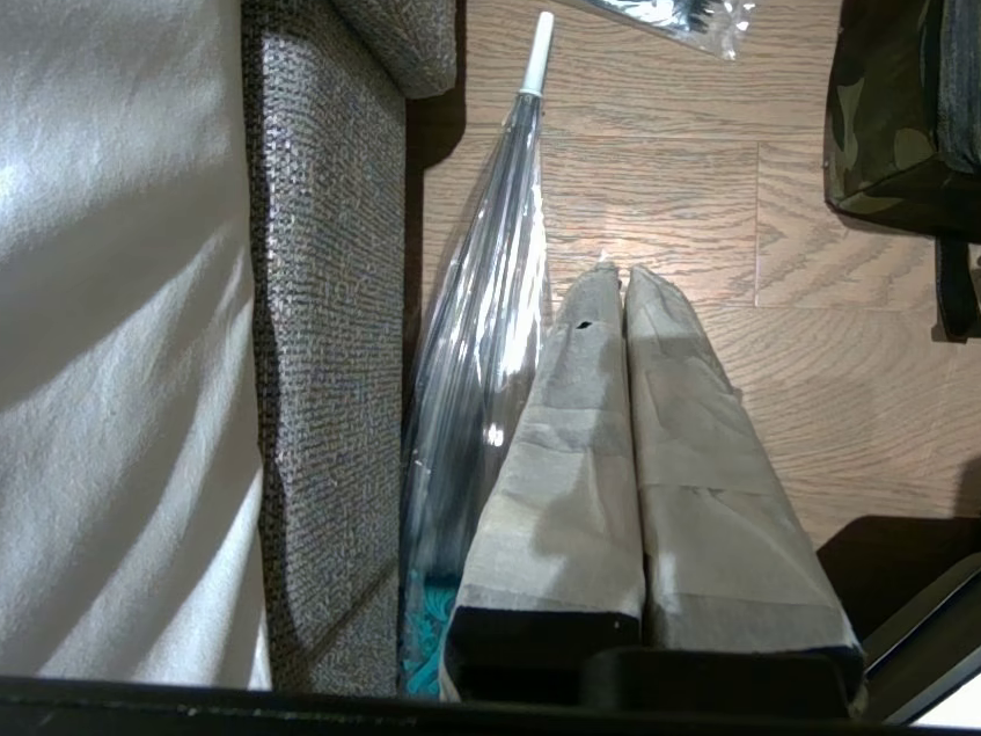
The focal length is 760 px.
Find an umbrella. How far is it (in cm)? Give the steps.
Position in the image: (478, 345)
Edges: (400, 664), (541, 100)
Apparent size = sqrt((541 - 400)^2 + (664 - 100)^2) = 581 px
Actual size ≈ 41.8 cm
Distance = focal length * actual size / apparent size = 760 * 41.8 / 581 = 54.7 cm
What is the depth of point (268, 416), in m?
0.291
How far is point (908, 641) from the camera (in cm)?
53.9
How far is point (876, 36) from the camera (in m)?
0.508
